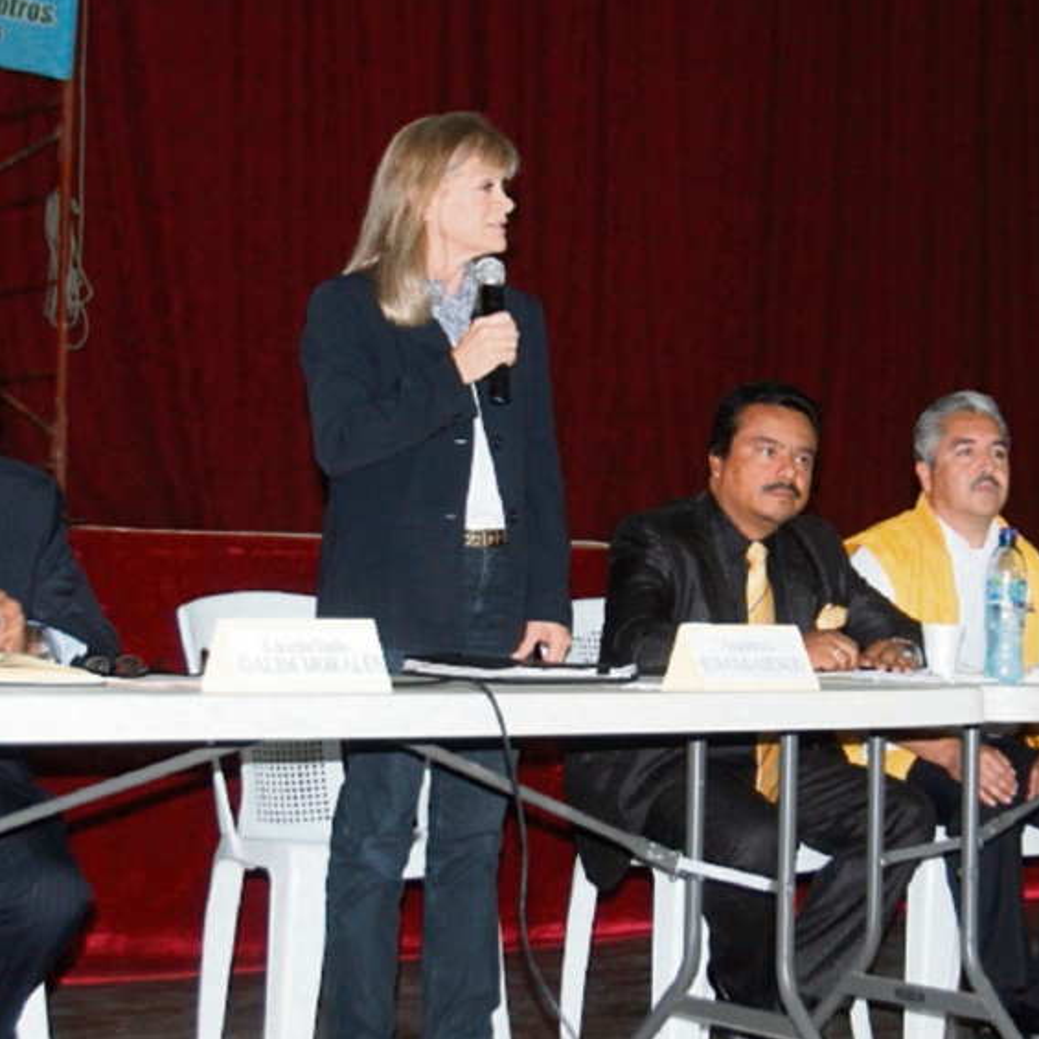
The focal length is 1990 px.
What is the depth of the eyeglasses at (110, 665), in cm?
207.0
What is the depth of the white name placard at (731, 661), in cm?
225.2
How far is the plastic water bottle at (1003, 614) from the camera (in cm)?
271.3
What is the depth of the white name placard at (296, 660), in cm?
192.2
